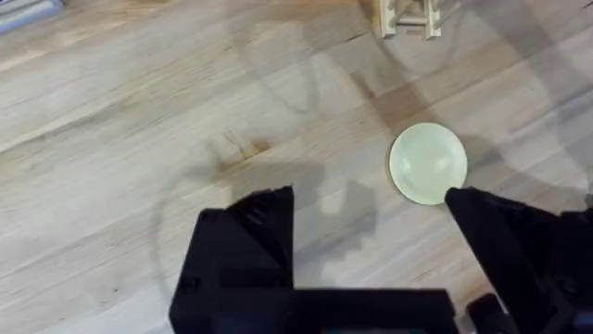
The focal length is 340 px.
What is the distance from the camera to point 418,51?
49.1 cm

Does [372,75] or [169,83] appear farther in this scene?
[372,75]

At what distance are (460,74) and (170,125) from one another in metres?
0.419

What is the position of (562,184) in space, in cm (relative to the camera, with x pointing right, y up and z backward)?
(40.4, -2.1, -50.7)

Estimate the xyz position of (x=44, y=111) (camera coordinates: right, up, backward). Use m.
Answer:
(-0.311, 0.073, -0.419)

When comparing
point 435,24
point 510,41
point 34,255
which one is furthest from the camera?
point 510,41

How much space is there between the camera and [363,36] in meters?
0.482

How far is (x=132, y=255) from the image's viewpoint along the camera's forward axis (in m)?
0.421

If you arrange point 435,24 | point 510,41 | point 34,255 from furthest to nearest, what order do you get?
point 510,41 → point 435,24 → point 34,255

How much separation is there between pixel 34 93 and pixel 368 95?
1.415 ft

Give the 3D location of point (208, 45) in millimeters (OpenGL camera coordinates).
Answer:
(-115, 166, -452)

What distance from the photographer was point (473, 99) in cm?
49.7

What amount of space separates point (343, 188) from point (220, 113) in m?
0.193

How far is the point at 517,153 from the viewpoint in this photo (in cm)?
50.0

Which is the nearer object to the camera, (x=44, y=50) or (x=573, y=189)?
(x=44, y=50)

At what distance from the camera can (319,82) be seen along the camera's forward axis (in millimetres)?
468

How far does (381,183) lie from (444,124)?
0.423 ft

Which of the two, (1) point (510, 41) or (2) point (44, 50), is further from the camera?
(1) point (510, 41)

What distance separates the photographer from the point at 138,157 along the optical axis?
0.430 meters

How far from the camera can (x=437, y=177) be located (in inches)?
18.73

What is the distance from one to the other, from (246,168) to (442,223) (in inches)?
11.20

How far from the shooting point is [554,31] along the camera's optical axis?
524mm

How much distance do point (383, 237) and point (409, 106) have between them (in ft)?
0.620
